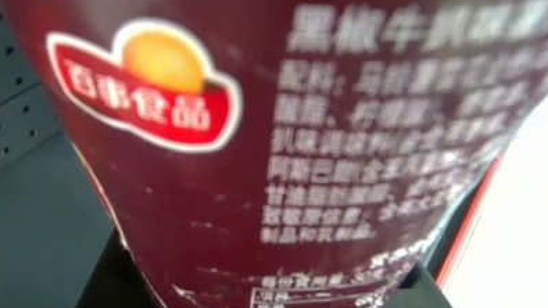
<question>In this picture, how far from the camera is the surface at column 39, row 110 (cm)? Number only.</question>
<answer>32.1</answer>
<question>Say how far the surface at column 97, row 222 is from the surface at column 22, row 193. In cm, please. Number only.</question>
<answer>6.0</answer>
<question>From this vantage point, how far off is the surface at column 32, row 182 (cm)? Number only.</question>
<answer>31.5</answer>
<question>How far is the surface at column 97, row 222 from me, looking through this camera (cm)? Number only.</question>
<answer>30.9</answer>
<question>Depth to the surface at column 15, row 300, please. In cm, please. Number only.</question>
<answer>26.0</answer>
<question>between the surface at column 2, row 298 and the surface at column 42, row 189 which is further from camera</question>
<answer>surface at column 42, row 189</answer>
